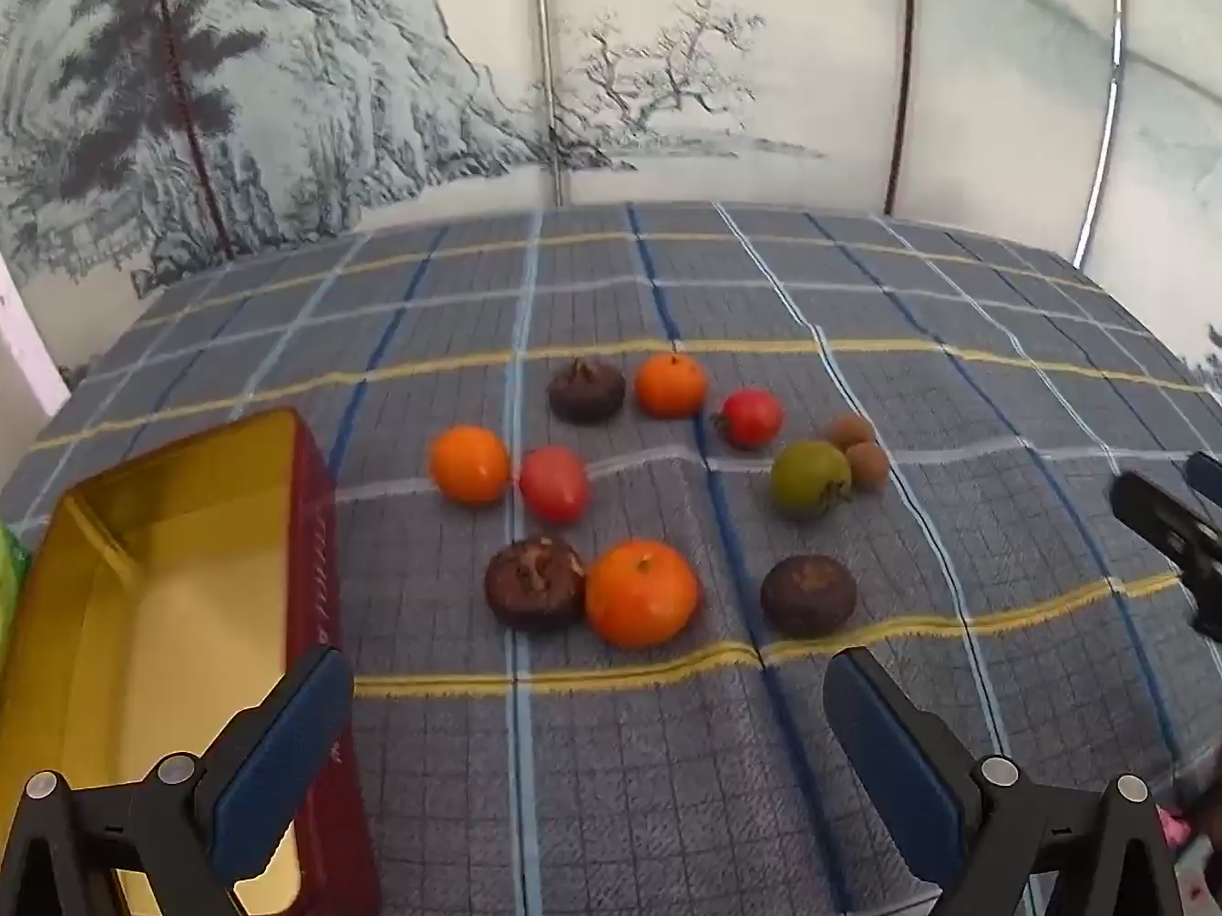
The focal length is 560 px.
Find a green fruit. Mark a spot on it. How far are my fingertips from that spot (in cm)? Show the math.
Where the fingertips would meet: at (585, 631), depth ≈ 13.1 cm
Green fruit: at (809, 470), depth ≈ 23.1 cm
Forward = object depth - fingertip depth = 23.1 - 13.1 = 10.0 cm
Right of the fingertips ≈ 9.8 cm
Down from the fingertips ≈ -4.1 cm
Total distance = √(forward² + right² + down²) = √(10.0² + 9.8² + (-4.1)²) = 14.6 cm
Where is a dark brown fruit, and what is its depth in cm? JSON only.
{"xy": [809, 593], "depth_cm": 19.7}
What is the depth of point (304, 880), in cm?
10.7
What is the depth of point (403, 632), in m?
0.219
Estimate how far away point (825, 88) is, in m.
0.566
